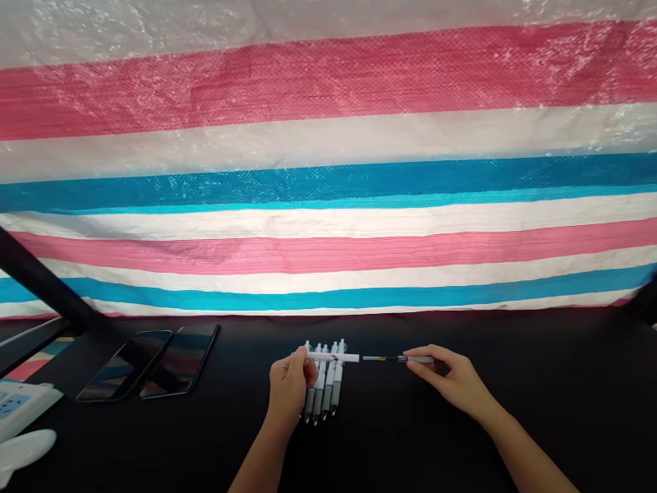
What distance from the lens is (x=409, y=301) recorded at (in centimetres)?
45.9

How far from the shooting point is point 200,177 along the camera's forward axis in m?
0.318

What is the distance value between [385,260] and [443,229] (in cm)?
9.8

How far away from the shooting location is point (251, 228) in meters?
0.382

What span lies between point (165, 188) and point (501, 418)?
0.530 m

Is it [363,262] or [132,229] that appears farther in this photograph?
[132,229]

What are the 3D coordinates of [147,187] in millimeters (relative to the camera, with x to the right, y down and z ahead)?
(-217, -94, 337)

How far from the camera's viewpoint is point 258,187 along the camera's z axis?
30.8cm

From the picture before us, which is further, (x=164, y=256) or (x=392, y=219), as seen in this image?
(x=164, y=256)

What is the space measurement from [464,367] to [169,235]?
47.9 cm

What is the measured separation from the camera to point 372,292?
1.450 ft

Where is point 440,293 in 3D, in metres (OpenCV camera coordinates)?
(0.196, 0.107, 0.433)

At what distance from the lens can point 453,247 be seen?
0.356m

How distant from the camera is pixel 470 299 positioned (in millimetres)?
445

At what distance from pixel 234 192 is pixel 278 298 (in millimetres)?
256

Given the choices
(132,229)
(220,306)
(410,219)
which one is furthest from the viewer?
(220,306)

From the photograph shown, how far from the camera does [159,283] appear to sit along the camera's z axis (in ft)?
1.525

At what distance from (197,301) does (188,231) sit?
0.192 meters

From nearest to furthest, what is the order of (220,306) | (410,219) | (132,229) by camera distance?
1. (410,219)
2. (132,229)
3. (220,306)

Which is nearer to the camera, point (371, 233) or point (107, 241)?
point (371, 233)

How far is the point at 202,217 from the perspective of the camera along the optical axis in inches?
15.05

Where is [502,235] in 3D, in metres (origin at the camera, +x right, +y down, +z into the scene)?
(0.242, -0.020, 0.340)

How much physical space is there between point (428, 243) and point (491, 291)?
196 millimetres
